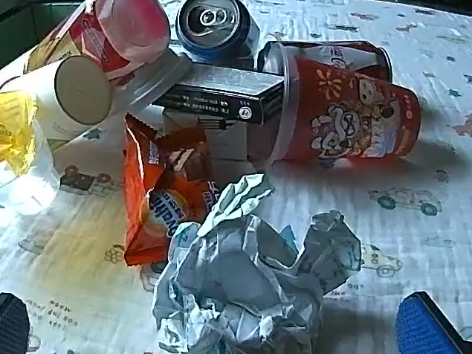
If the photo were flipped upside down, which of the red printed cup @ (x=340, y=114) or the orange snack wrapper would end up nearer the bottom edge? the red printed cup
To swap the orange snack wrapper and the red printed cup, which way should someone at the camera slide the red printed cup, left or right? left
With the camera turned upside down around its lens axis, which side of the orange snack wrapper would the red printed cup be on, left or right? left
